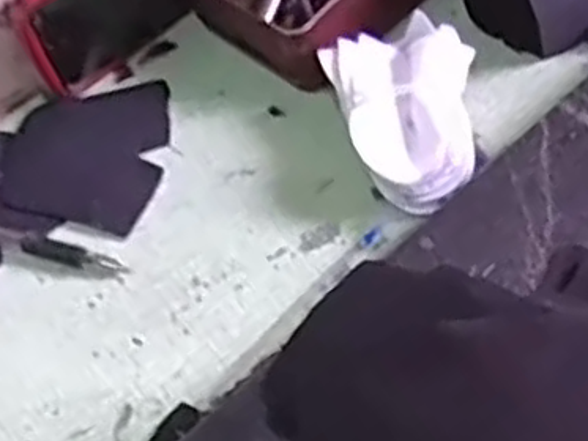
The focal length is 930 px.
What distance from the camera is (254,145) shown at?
0.537m

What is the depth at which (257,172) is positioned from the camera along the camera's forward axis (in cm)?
52.6

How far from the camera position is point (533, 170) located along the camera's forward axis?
46.1 cm

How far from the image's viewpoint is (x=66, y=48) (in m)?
0.588

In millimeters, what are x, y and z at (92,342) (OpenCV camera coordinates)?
(-93, 61, 487)

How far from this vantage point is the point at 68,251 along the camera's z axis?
1.695ft

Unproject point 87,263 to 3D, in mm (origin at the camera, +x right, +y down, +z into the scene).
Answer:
(-99, 24, 513)

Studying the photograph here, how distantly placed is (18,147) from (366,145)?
196mm

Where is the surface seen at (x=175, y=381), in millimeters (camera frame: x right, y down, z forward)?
(-53, 78, 466)

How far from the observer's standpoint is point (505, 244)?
1.441ft

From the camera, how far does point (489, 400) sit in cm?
32.4

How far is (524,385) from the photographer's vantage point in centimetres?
32.5

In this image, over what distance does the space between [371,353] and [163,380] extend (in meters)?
0.151

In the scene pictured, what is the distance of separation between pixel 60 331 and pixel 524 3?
0.290m

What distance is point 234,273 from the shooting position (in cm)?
49.2

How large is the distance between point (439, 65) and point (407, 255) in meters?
0.114

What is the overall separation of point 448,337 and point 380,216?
6.13 inches
